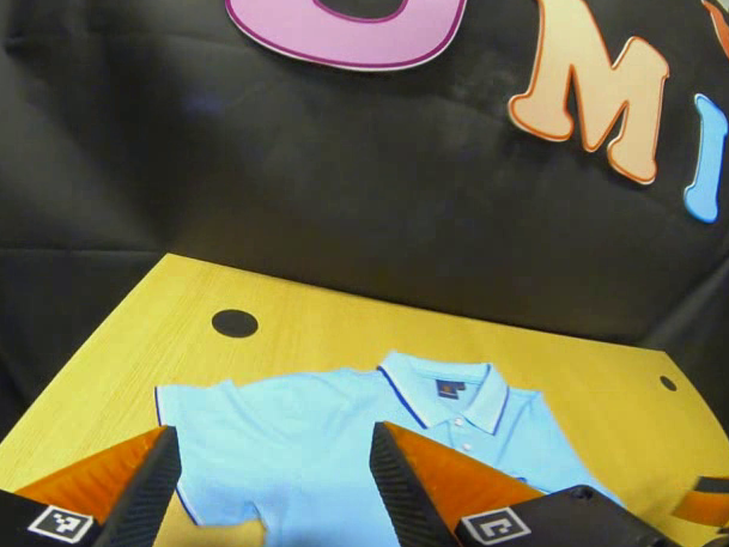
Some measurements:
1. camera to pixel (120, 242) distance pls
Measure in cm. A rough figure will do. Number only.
42
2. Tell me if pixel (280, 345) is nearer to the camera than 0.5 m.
yes
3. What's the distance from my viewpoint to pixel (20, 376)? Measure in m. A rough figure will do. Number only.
0.43
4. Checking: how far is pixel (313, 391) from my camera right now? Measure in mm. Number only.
325
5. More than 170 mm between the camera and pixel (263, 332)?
yes
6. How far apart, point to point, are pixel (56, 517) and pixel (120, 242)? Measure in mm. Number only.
455
